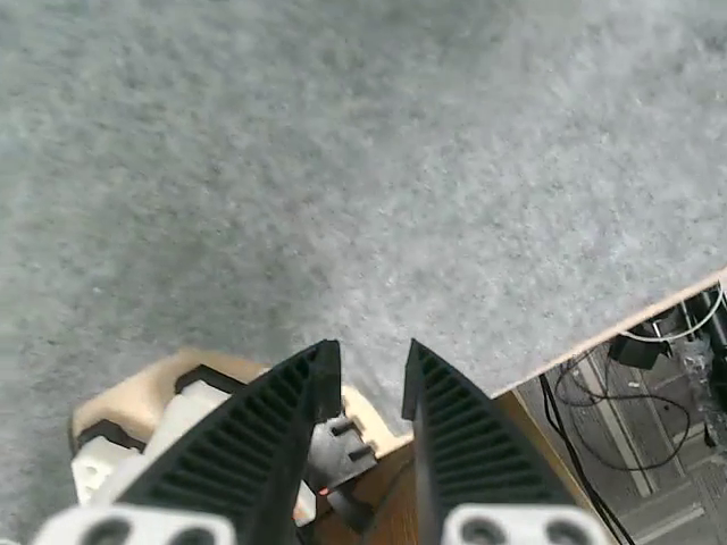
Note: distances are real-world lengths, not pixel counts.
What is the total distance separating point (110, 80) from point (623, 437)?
3.956 feet

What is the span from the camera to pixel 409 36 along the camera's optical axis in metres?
0.203

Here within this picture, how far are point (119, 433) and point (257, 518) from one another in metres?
0.200

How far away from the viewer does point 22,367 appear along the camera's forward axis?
23.1 centimetres

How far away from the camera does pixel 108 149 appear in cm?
20.6

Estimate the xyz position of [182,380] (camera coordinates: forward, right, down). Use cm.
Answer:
(24.1, -9.0, 5.1)

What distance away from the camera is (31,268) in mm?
218

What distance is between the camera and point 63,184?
209mm

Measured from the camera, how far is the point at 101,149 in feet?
0.677

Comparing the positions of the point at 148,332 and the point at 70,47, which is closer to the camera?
the point at 70,47

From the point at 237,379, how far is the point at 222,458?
0.536 ft

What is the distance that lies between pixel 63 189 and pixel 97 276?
0.126ft

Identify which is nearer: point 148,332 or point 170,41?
point 170,41

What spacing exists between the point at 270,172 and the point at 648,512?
4.333 ft

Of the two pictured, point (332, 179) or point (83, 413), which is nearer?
point (332, 179)

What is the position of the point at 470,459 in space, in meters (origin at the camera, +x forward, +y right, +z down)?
(0.092, 0.017, 0.033)

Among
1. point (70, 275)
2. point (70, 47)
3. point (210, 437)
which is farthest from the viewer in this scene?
point (70, 275)

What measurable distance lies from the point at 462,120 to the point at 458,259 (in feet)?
0.197

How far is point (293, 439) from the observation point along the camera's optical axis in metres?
0.100

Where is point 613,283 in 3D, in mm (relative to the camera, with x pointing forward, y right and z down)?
(243, 113, 5)

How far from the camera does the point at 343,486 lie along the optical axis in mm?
318

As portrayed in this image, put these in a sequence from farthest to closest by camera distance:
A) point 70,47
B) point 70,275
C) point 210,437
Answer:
point 70,275, point 70,47, point 210,437

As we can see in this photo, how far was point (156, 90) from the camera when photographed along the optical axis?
201 millimetres
